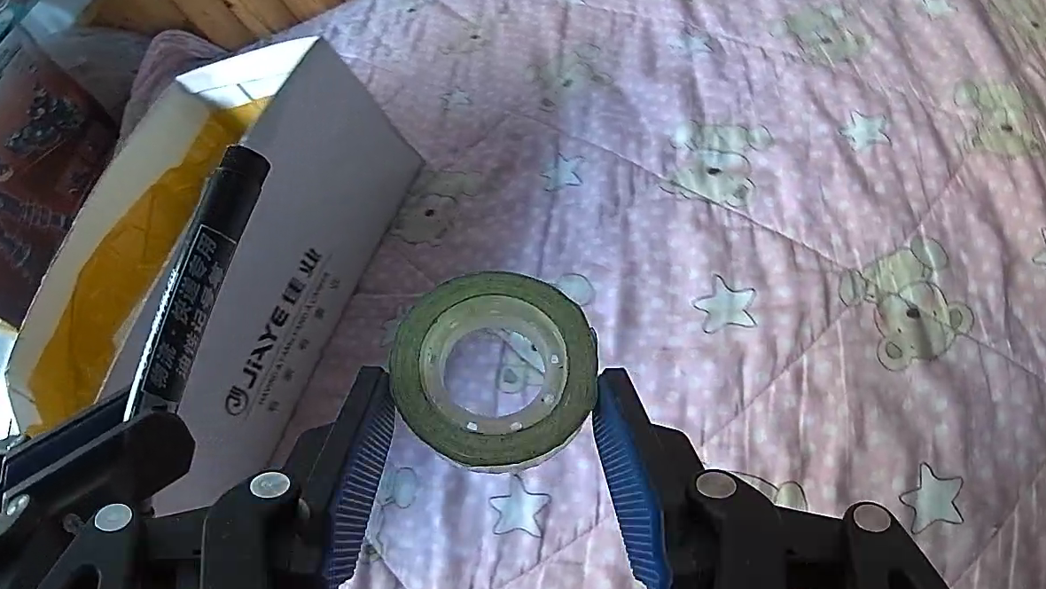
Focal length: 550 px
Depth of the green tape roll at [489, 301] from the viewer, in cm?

12.9 centimetres

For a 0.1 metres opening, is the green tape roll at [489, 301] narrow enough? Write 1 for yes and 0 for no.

1

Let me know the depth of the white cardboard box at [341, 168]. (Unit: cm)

31.4 centimetres

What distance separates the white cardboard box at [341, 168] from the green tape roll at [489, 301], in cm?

21.3 centimetres

